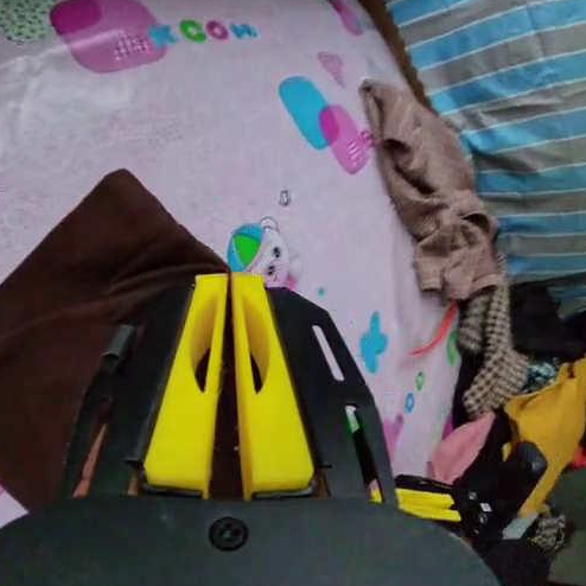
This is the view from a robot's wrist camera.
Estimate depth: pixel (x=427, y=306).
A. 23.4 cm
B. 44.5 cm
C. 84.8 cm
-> C
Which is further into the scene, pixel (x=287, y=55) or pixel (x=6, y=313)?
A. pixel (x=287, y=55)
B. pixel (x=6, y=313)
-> A
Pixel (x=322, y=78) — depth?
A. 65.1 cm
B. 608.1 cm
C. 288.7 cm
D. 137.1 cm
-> A
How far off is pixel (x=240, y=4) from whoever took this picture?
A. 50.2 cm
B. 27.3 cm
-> A
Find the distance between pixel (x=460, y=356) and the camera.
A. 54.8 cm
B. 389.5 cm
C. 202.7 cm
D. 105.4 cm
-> D
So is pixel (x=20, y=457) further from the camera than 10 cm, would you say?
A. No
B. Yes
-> B
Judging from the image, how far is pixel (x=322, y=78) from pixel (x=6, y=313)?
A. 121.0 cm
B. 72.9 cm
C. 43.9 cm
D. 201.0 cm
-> B
